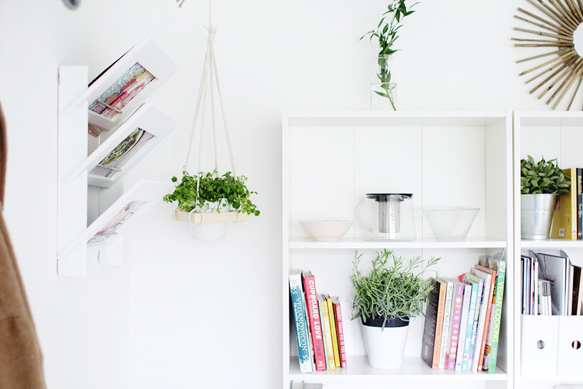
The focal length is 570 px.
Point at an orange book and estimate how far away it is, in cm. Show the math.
Position in the image: (487, 312)
Edge pixels: (481, 370), (489, 269)
Size in the image = sqrt((489 - 481)**2 + (370 - 269)**2) = 101 px
Real size ~ 24.5 cm
Depth = focal length * real size / size in the image = 570 * 24.5 / 101 = 138.3 cm
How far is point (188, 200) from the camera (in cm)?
134.2
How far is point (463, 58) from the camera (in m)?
1.564
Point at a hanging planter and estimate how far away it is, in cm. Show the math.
Position in the image: (210, 186)
Edge pixels: (209, 3), (212, 237)
Size in the image = sqrt((212 - 209)**2 + (237 - 3)**2) = 234 px
Real size ~ 56.2 cm
Depth = focal length * real size / size in the image = 570 * 56.2 / 234 = 136.9 cm
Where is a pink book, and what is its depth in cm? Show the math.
Position in the image: (315, 321)
Edge pixels: (308, 272), (322, 370)
Size in the image = sqrt((322 - 308)**2 + (370 - 272)**2) = 99 px
Real size ~ 24.1 cm
Depth = focal length * real size / size in the image = 570 * 24.1 / 99 = 138.8 cm
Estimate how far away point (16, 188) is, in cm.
104.6
